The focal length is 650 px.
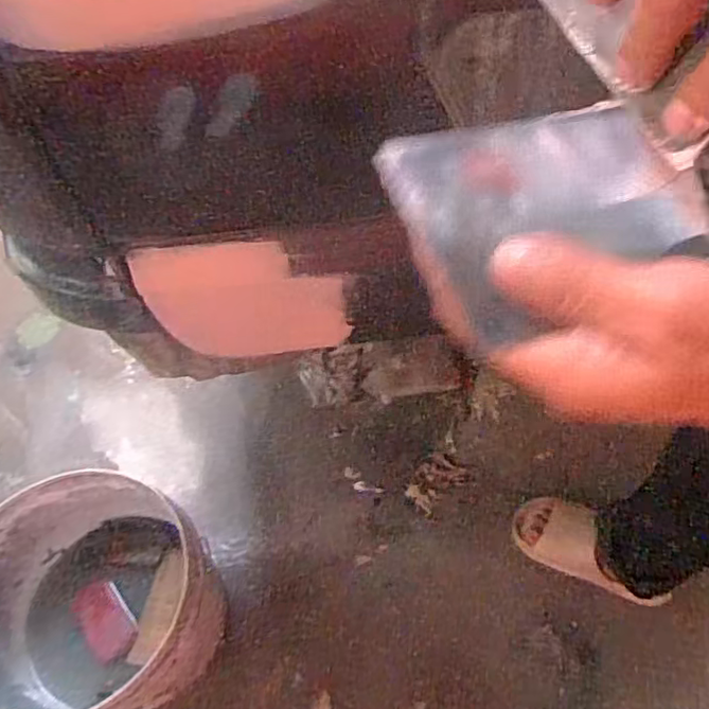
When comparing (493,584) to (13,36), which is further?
(493,584)

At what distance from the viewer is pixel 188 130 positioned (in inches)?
19.04

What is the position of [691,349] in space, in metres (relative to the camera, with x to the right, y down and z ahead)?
(0.106, -0.002, 0.193)

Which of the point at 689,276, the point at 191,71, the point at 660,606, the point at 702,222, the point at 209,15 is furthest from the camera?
the point at 660,606

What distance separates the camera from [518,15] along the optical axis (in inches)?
16.33

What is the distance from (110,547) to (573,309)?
1043mm

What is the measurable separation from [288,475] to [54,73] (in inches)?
36.91

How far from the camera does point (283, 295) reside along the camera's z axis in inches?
25.05

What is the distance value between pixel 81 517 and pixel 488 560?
661mm

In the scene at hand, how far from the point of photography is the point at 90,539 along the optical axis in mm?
1097

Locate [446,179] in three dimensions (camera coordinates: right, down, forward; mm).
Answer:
(35, -66, 239)

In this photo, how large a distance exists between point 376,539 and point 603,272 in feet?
3.453

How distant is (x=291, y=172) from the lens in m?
0.522

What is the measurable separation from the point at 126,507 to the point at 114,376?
15.42 inches

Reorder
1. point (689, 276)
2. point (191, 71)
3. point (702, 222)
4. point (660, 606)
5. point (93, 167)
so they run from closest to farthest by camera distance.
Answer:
point (689, 276) → point (702, 222) → point (191, 71) → point (93, 167) → point (660, 606)

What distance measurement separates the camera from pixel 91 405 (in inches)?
53.19

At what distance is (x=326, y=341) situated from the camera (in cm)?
73.4

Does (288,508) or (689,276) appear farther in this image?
(288,508)

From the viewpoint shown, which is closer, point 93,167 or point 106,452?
point 93,167

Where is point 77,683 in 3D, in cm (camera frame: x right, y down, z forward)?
(-37.4, 44.9, 99.6)

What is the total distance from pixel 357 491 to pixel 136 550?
0.377 metres

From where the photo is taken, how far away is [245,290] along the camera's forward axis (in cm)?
63.0

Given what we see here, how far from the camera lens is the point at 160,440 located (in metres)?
1.308
